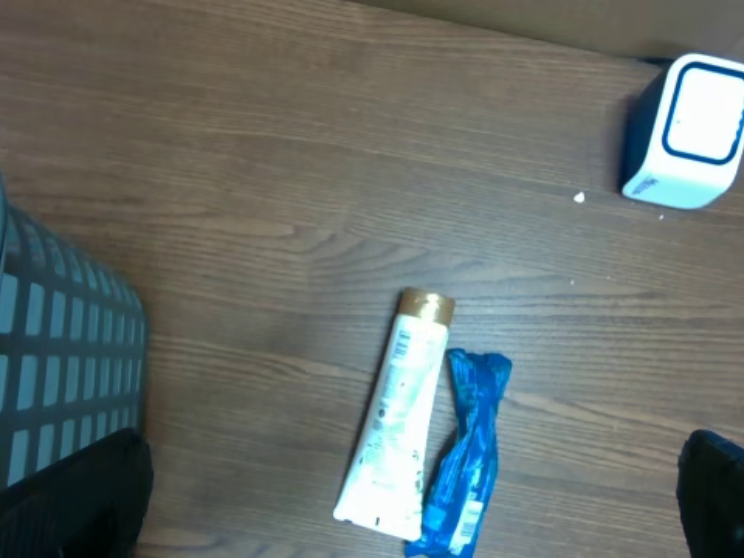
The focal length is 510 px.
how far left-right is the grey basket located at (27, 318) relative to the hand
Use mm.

183mm to the left, roughly.

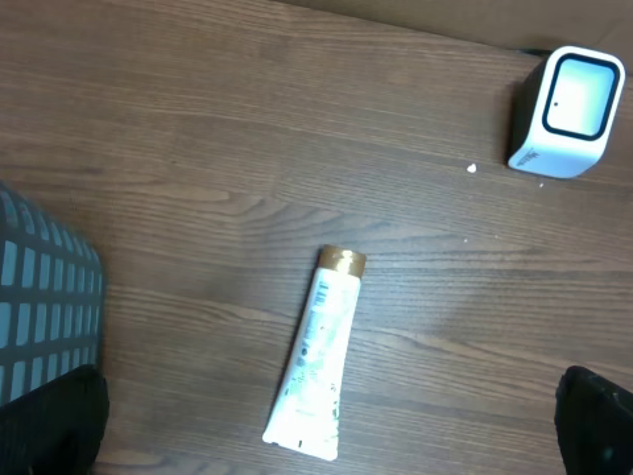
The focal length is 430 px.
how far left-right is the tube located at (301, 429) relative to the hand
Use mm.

24mm to the left, roughly.

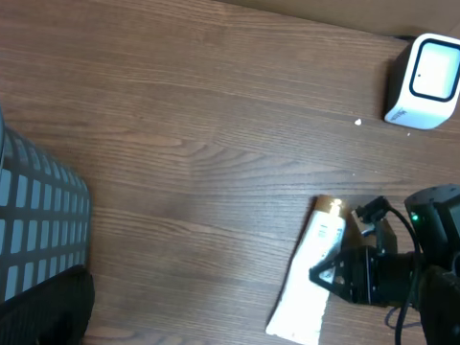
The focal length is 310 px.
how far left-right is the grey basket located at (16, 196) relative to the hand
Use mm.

183mm to the left, roughly.

